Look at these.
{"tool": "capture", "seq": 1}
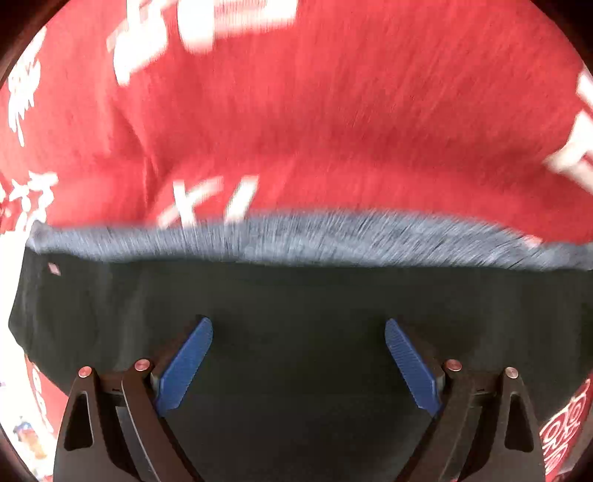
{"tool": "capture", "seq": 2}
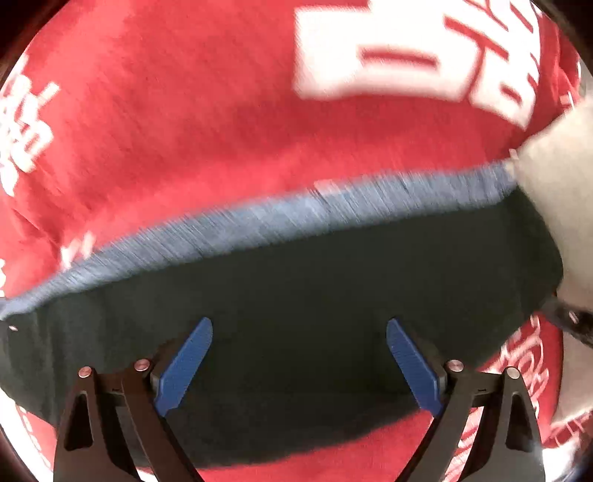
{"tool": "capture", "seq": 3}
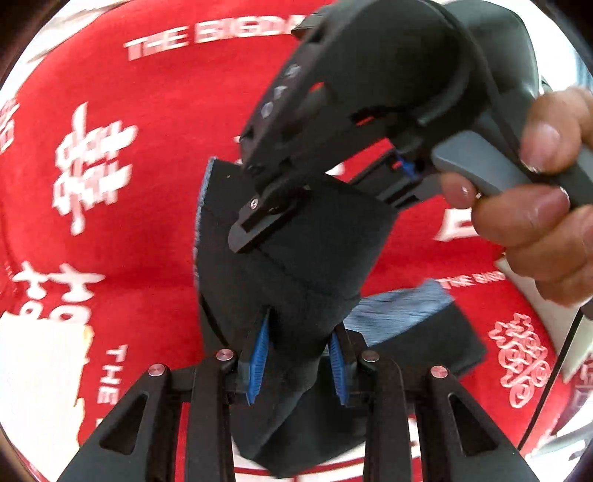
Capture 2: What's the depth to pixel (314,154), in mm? The depth at pixel (314,154) is 198mm.
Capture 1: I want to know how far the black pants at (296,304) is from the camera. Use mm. The range from the camera to the black pants at (296,304) is 132mm.
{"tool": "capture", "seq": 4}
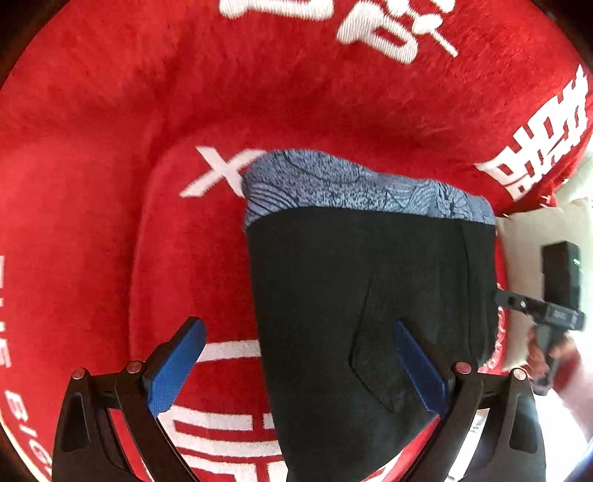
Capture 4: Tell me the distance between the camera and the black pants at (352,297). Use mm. The depth of the black pants at (352,297) is 112mm.
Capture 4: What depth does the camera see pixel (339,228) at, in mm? The depth of pixel (339,228) is 114mm.
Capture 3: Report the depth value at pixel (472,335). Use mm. Looking through the camera, pixel (472,335) is about 251mm away.
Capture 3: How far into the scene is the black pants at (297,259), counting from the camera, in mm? The black pants at (297,259) sit 110mm from the camera.
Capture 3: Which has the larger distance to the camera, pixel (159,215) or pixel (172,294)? When pixel (159,215) and pixel (172,294) are compared by camera distance, the farther is pixel (172,294).
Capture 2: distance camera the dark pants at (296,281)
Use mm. The dark pants at (296,281) lie at roughly 151mm from the camera.
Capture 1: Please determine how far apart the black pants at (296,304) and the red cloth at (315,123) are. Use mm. The black pants at (296,304) and the red cloth at (315,123) are 119mm apart.
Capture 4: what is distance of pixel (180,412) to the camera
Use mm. The distance from the camera to pixel (180,412) comes out to 129mm.
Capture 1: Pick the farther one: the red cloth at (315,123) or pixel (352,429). Of the red cloth at (315,123) and pixel (352,429), the one farther from the camera is the red cloth at (315,123).
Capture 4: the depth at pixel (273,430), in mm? The photo places pixel (273,430) at a depth of 132mm.
